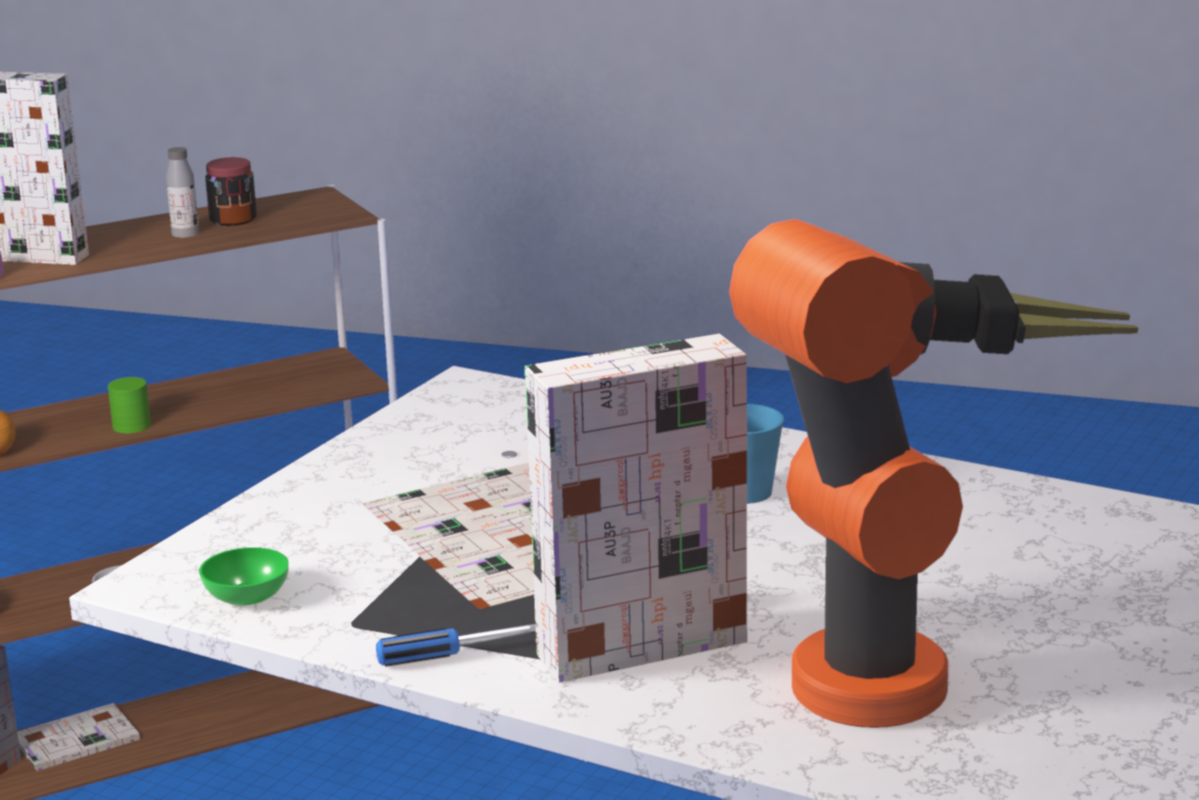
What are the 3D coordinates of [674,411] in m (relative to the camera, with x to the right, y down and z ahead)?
(0.068, 0.011, 2.036)

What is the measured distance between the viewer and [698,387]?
203.6 cm

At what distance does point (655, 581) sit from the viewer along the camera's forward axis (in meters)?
2.091

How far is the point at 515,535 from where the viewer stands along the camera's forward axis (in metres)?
2.389

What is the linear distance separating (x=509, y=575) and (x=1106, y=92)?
2978 mm

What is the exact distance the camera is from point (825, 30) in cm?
503.1

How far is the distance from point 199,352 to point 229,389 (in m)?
1.876

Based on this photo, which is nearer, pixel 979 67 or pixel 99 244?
pixel 99 244

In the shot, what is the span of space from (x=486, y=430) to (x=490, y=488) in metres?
0.172

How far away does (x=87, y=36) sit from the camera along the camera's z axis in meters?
5.615

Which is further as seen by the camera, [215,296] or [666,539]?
[215,296]

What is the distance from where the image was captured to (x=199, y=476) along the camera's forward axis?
16.003 ft

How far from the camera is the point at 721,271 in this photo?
5324 millimetres

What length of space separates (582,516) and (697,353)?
0.182 m

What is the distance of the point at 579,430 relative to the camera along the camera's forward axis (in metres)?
2.006

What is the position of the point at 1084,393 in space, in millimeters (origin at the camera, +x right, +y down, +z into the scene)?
(1116, -14, 5161)

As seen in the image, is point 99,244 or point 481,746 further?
point 481,746

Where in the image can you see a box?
(638, 504)
